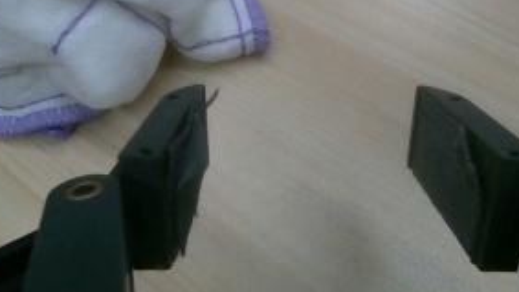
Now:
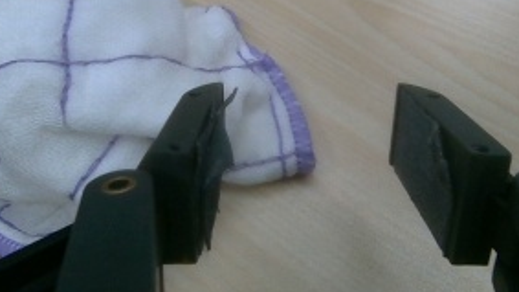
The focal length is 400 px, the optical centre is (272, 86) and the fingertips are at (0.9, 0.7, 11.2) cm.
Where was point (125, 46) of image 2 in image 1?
out of view
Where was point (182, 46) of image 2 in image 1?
out of view
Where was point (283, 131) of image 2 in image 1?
[241, 15]
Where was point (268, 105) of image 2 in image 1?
out of view
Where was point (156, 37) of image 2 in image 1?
out of view
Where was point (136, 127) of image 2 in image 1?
out of view
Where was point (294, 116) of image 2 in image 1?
[250, 5]
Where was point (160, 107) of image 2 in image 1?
out of view
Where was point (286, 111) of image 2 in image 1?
[243, 1]
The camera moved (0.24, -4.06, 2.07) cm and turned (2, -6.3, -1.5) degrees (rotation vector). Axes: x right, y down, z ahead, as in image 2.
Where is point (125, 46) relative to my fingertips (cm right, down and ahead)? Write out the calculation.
Match in image 1: out of view, so can't triangulate
Depth: about 12.3 cm
Right of the camera = (x - centre x) * depth / focal length = (125 - 272) * 12.3 / 400 = -4.5 cm
Down from the camera = (y - centre y) * depth / focal length = (46 - 86) * 12.3 / 400 = -1.2 cm
Offset = (right, down, depth) - fingertips = (-4.5, -1.2, 12.3) - (0.9, 0.7, 11.2) = (-5.4, -1.9, 1.1) cm
Is that point where the fingertips would close? no
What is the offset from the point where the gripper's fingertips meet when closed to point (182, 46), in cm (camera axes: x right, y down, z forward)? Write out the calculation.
Match in image 1: out of view, so can't triangulate
Depth: about 13.8 cm
Right of the camera = (x - centre x) * depth / focal length = (182 - 272) * 13.8 / 400 = -3.1 cm
Down from the camera = (y - centre y) * depth / focal length = (46 - 86) * 13.8 / 400 = -1.4 cm
Offset = (right, down, depth) - fingertips = (-3.1, -1.4, 13.8) - (0.9, 0.7, 11.2) = (-4.0, -2.1, 2.6) cm
Is that point where the fingertips would close? no
